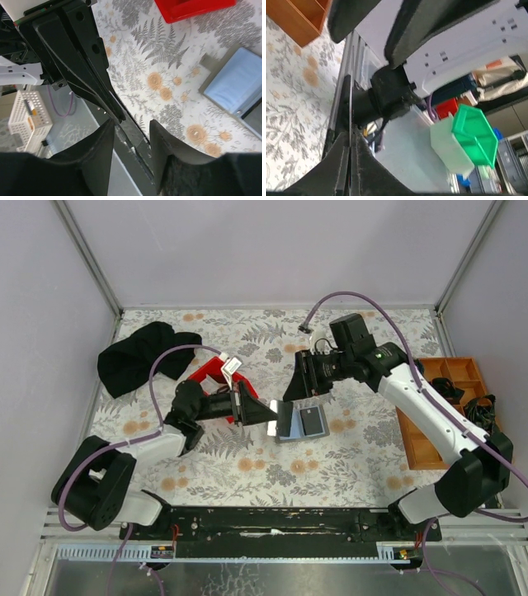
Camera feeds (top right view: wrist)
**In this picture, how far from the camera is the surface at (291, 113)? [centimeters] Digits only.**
41.7

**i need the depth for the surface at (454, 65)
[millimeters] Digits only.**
454

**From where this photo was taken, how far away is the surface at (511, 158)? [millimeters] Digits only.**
4369

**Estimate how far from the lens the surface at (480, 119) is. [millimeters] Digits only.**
965

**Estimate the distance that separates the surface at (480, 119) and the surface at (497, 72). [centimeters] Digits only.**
62.9

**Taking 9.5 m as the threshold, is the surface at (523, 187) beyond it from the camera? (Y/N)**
N

